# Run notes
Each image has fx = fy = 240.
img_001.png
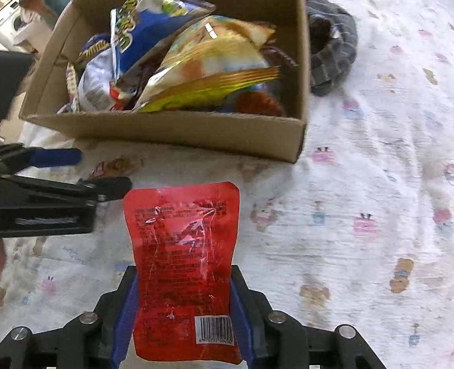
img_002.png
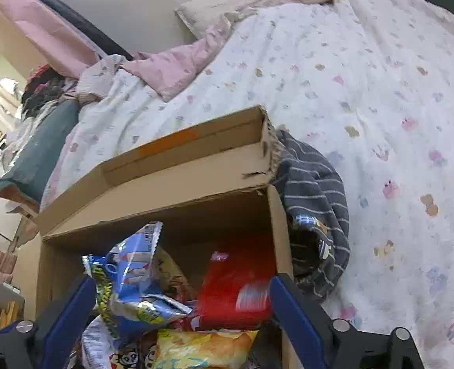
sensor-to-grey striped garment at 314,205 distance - 22.9 cm
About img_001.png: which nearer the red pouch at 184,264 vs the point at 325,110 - the red pouch at 184,264
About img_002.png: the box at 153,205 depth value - 19.5 cm
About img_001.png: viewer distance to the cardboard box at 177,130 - 17.7 cm
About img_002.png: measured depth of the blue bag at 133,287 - 16.1 cm
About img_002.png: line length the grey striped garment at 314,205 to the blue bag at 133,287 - 18.0 cm
